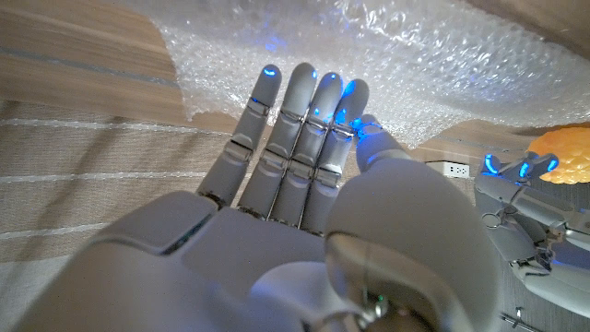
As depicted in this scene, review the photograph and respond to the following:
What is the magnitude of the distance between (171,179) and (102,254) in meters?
0.54

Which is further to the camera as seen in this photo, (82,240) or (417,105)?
(82,240)

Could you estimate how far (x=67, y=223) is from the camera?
45.2 cm

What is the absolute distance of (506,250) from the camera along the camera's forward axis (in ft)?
0.63

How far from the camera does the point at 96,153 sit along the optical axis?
1.531 ft

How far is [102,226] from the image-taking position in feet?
1.56

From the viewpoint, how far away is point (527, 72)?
192 millimetres

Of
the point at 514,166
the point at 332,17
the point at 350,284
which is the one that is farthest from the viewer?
the point at 514,166

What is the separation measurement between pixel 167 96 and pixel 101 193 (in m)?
0.32

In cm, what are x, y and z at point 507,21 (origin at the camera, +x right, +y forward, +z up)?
(14.4, 14.1, 9.6)

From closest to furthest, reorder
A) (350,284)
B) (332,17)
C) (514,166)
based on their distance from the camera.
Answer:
(350,284) < (332,17) < (514,166)

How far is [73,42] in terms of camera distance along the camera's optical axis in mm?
208

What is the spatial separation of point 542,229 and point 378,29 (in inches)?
8.83

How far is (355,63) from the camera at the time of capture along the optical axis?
0.643ft

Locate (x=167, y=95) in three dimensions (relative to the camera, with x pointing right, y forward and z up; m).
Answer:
(-0.209, 0.325, 0.114)

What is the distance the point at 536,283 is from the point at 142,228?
11.35 inches

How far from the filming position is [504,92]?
23.0 cm

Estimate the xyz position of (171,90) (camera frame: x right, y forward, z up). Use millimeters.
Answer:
(-191, 306, 114)

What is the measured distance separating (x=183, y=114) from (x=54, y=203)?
0.34 m

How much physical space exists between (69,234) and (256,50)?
585mm

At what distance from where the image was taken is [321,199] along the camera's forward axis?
4.50 inches

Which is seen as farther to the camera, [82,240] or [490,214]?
[82,240]
